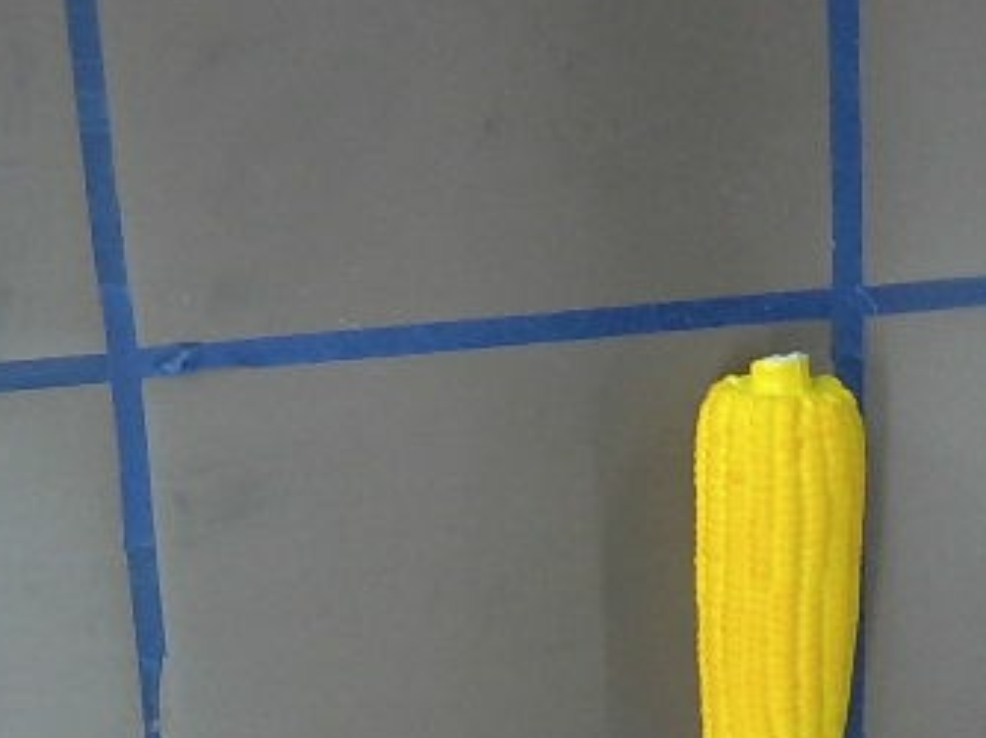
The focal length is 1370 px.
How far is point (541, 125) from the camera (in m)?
0.43
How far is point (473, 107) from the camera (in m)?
0.43
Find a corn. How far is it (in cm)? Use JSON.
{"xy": [780, 429], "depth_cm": 41.0}
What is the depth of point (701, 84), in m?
0.43
